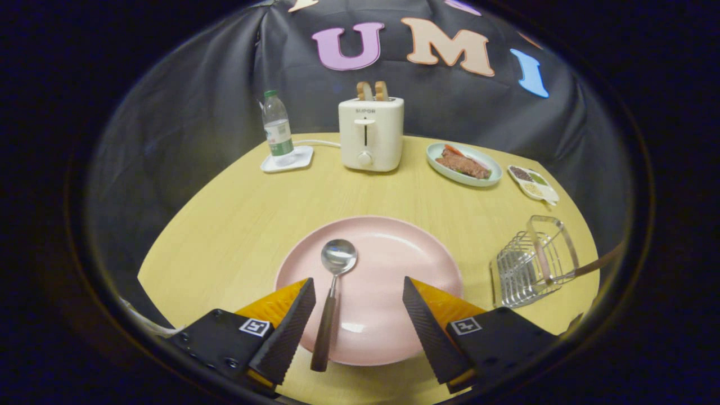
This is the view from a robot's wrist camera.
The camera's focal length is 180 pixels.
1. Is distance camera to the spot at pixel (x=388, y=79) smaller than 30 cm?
No.
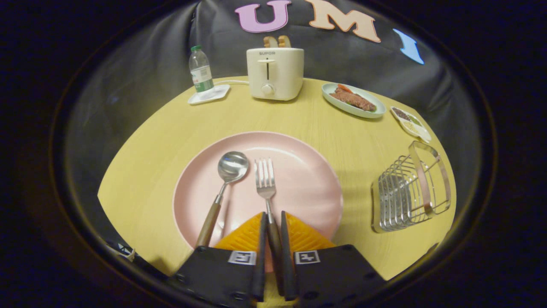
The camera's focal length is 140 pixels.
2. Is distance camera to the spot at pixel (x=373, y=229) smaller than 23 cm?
Yes.
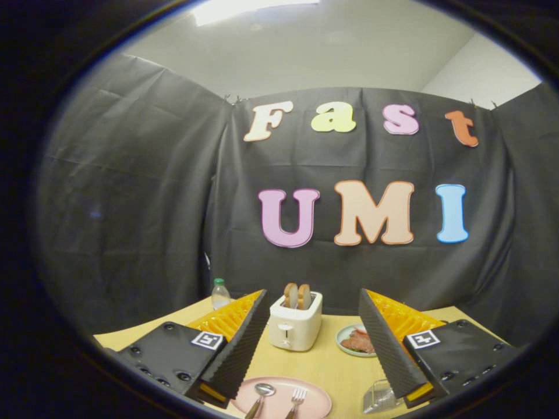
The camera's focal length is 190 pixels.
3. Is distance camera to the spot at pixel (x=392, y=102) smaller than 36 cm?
No.
